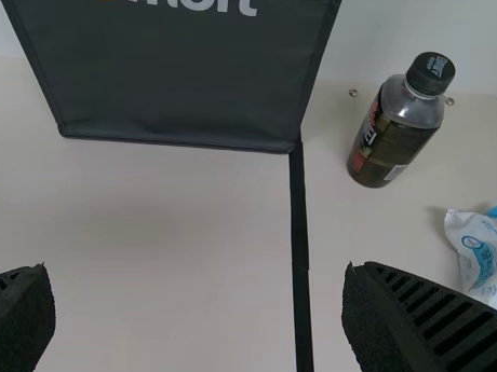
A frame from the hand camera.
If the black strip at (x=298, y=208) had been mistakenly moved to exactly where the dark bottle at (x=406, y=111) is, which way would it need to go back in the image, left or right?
left

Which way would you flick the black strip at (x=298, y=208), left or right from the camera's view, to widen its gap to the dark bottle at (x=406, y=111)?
left

